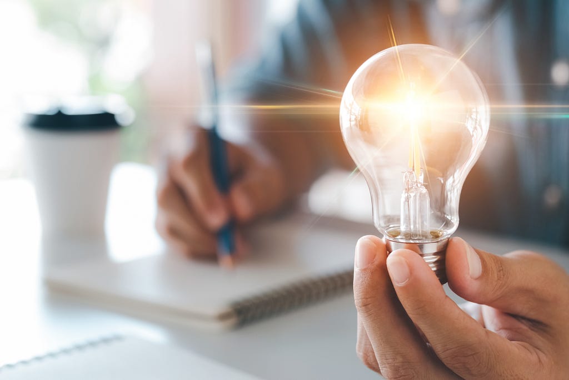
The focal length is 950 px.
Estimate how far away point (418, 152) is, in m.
0.458
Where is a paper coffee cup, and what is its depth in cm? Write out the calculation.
Position in the image: (71, 167)
Opposite edges: (70, 236), (73, 106)
Size in the image = √((73 - 70)² + (236 - 106)²) = 130 px
Real size ≈ 9.7 cm
Distance = focal length × real size / size in the image = 950 × 9.7 / 130 = 70.9 cm
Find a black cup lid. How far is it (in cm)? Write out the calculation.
Position in the image: (81, 114)
Opposite edges: (25, 119), (131, 111)
Size in the image = √((131 - 25)² + (119 - 111)²) = 106 px
Real size ≈ 7.9 cm
Distance = focal length × real size / size in the image = 950 × 7.9 / 106 = 70.8 cm
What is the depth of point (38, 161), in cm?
70.7
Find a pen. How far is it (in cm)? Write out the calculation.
Position in the image: (216, 144)
Opposite edges: (204, 42), (230, 266)
Size in the image = √((230 - 204)² + (266 - 42)²) = 226 px
Real size ≈ 16.0 cm
Distance = focal length × real size / size in the image = 950 × 16.0 / 226 = 67.3 cm
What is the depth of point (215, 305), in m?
0.561
